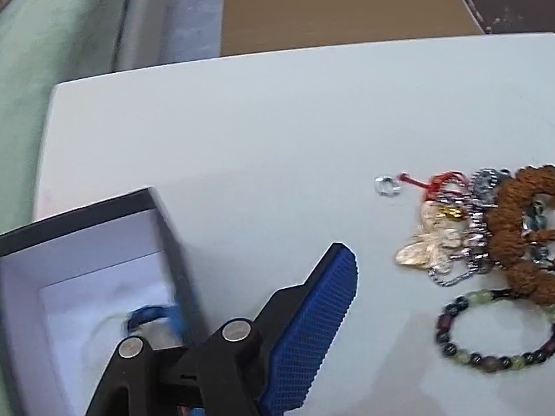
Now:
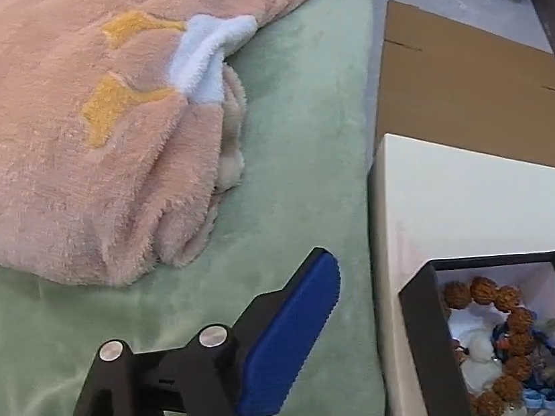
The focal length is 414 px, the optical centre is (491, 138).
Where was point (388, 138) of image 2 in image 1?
[60, 87]
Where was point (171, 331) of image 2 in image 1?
out of view
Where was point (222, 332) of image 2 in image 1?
on the gripper
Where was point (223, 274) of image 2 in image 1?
out of view
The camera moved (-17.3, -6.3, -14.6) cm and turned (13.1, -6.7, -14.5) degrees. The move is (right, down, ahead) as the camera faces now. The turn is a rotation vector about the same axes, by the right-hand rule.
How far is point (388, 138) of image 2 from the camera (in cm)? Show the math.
Match in image 1: (60, 87)
Lens distortion: too large to triangulate
Depth by eye ~ 34.7 cm
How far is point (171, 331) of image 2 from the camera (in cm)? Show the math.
Match in image 1: out of view, so can't triangulate
Depth by eye ~ 16.5 cm
